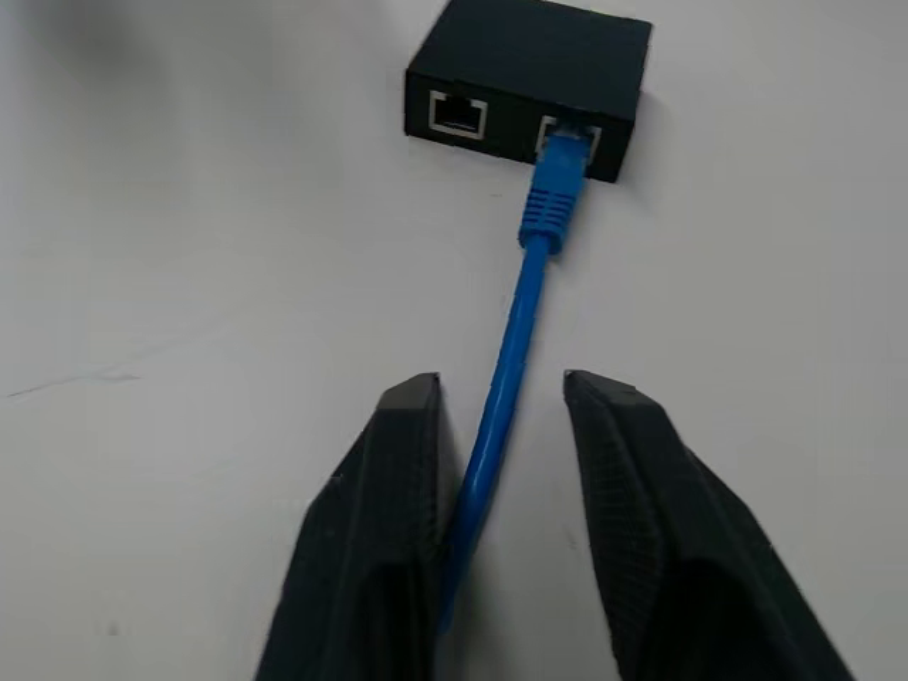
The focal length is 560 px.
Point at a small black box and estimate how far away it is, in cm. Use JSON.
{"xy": [505, 70], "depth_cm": 13.1}
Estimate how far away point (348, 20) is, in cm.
16.7
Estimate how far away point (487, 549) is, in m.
0.09
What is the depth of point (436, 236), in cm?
12.4
